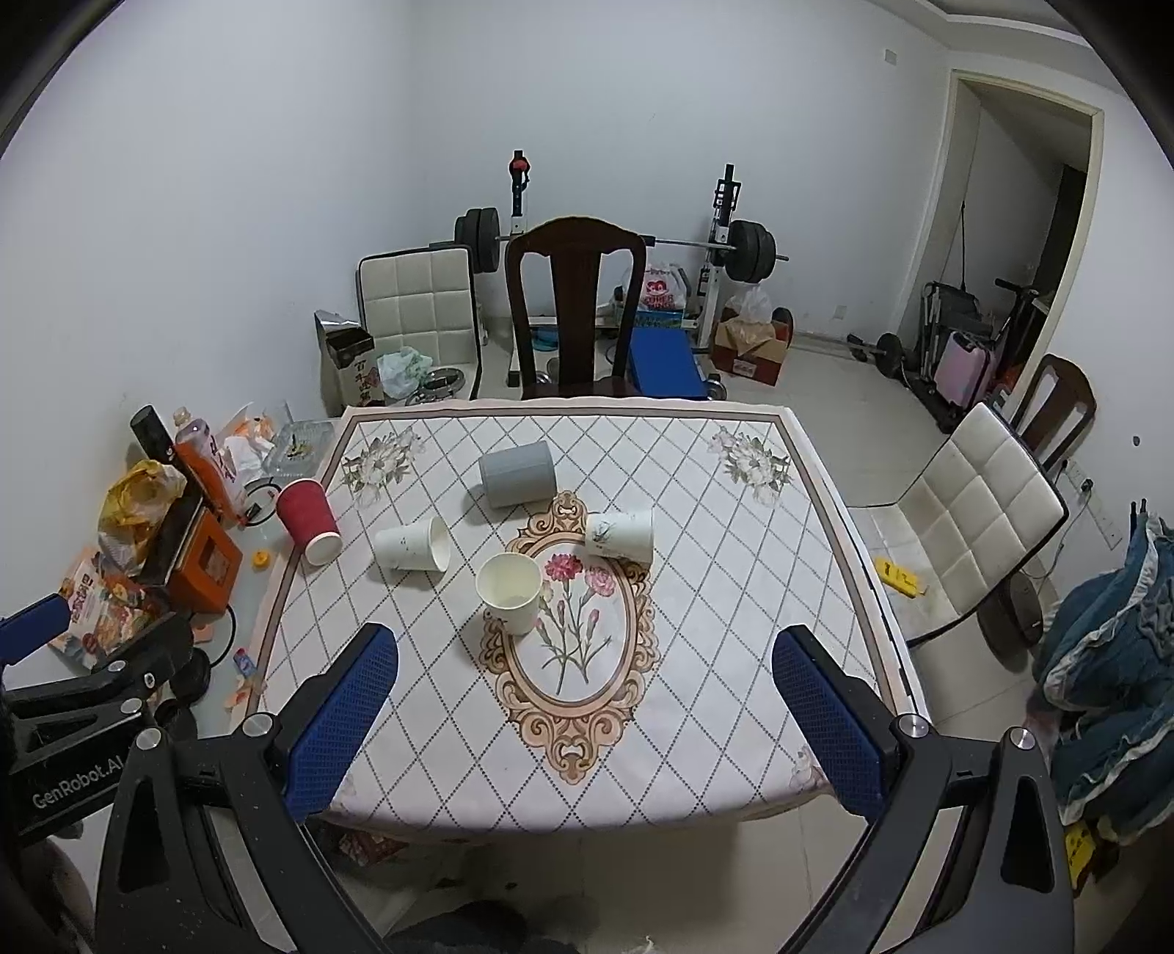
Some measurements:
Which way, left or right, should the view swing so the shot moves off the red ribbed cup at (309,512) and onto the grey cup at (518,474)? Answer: right
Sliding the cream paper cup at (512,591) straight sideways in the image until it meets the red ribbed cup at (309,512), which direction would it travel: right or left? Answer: left
